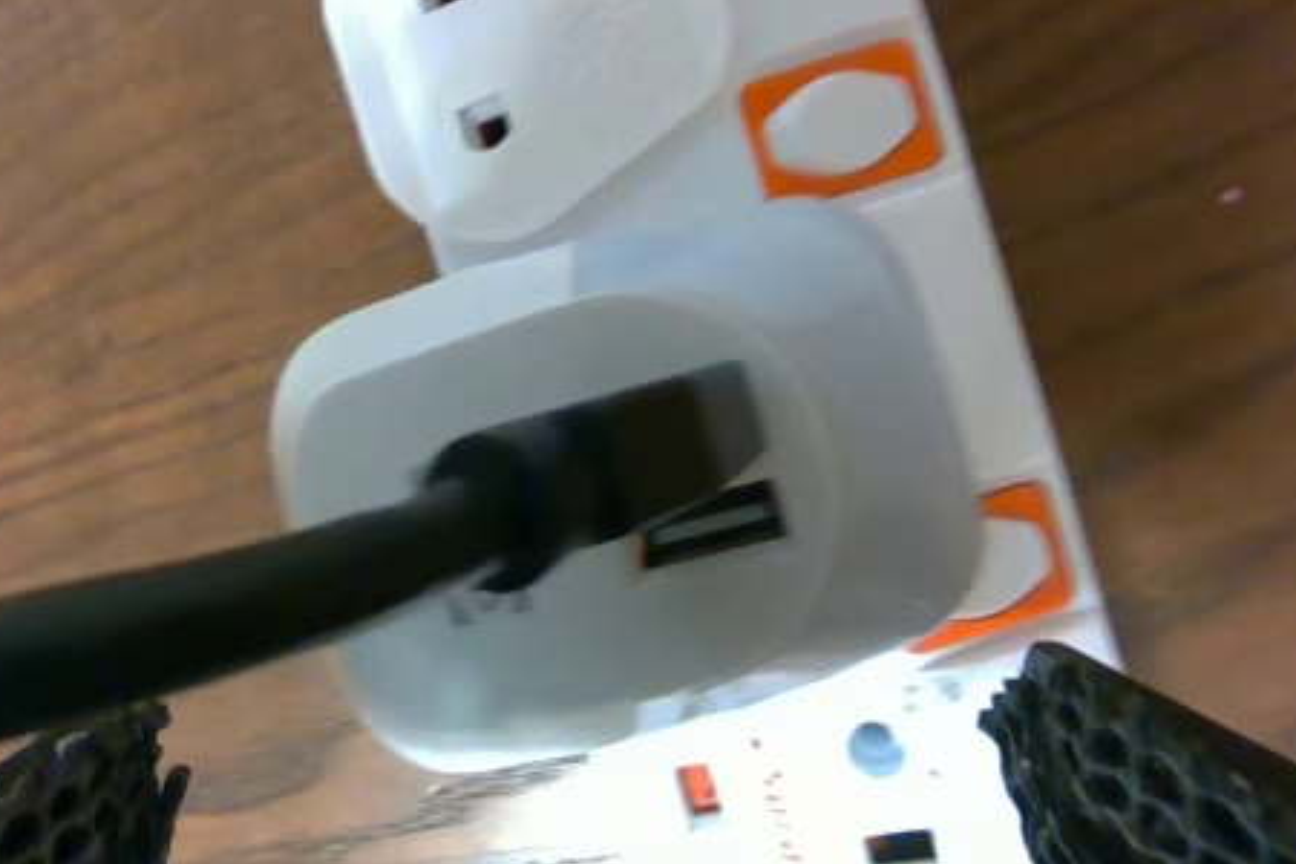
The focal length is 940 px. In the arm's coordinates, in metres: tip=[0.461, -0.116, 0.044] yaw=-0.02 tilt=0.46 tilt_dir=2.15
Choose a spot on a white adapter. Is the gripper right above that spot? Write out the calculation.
White adapter: at (514, 678)
Spot straight below the gripper: (544, 755)
Gap right in the picture ~ -0.001 m
Gap up in the picture ~ 0.010 m
Picture right, in the arm's axes = (cos(yaw), sin(yaw)) = (cos(-0.02), sin(-0.02)) = (1.000, -0.020)
Picture up, in the arm's axes = (-sin(yaw), cos(yaw)) = (0.020, 1.000)
Move = gap right * picture right + gap up * picture up = -0.001 * (1.000, -0.020) + 0.010 * (0.020, 1.000) = (-0.001, 0.010) m
Target = tip + move = (0.461, -0.116) + (-0.001, 0.010) = (0.460, -0.106) m
Length of the move = sqrt((-0.001)**2 + 0.010**2) = 0.010 m
Lined up (within 0.02 m)? 0.010 < 0.02, so yes
